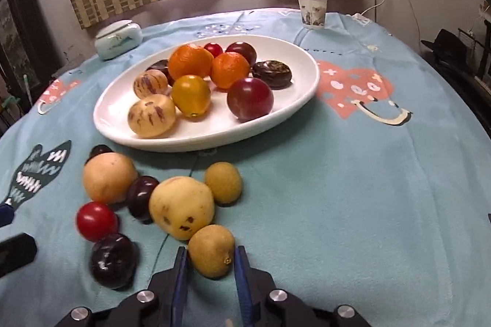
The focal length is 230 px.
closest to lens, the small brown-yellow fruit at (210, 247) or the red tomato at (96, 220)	The small brown-yellow fruit.
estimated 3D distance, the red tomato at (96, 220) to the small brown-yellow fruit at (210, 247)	8 centimetres.
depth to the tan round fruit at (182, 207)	12 centimetres.
